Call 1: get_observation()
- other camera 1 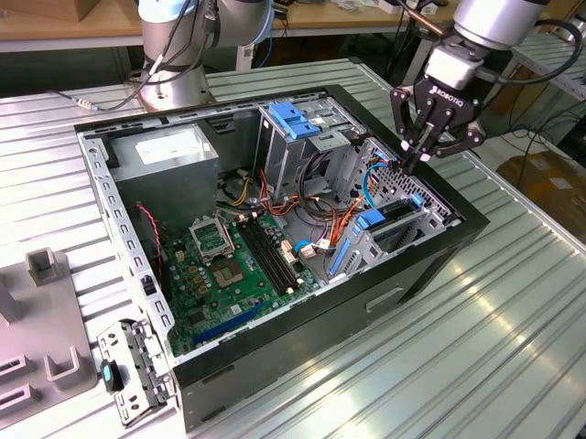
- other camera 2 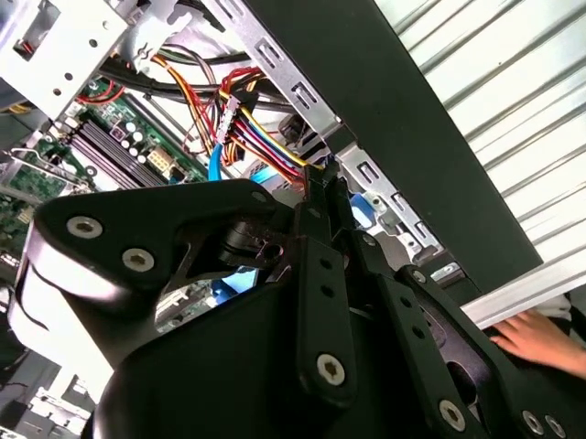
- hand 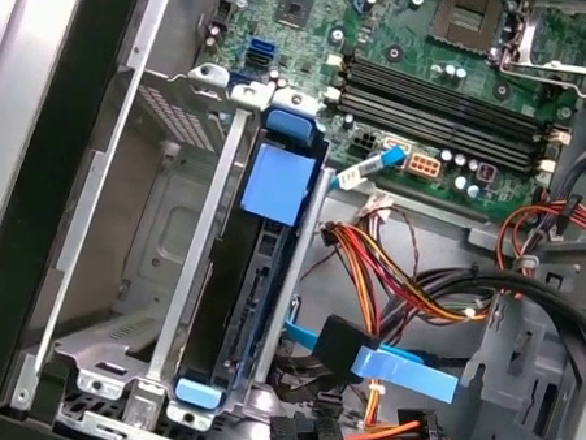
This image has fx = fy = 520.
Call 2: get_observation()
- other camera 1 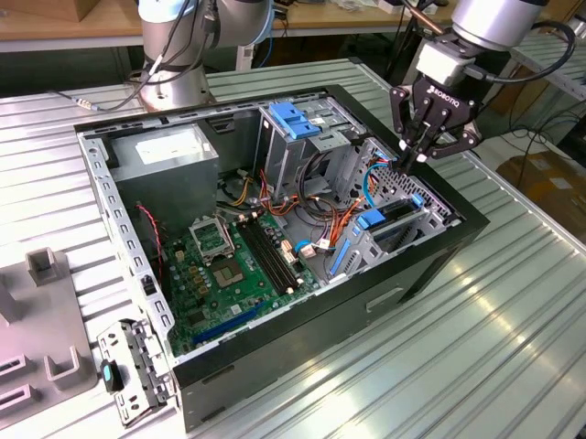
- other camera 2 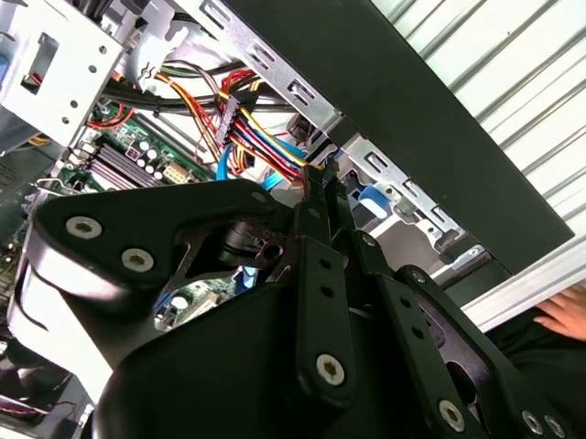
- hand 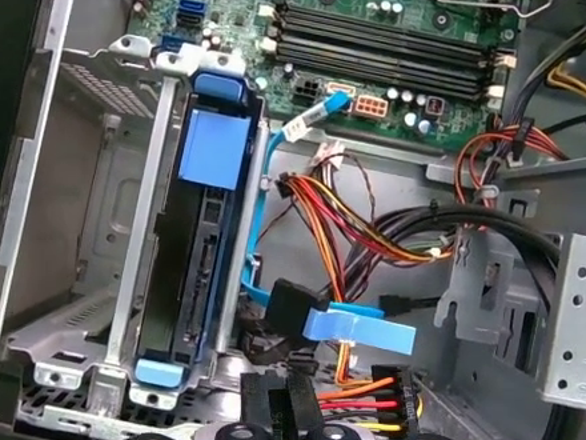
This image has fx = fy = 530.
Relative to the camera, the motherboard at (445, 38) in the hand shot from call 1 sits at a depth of 34.1 cm.
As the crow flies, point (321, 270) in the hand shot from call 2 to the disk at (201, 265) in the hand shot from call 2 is 16.5 cm.
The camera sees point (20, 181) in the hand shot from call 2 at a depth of 17.2 cm.
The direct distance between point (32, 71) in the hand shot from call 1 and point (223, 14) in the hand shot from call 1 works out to 14.0 cm.
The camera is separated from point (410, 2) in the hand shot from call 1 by 34.3 cm.
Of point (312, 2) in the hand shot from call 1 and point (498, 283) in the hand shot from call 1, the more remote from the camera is point (312, 2) in the hand shot from call 1.
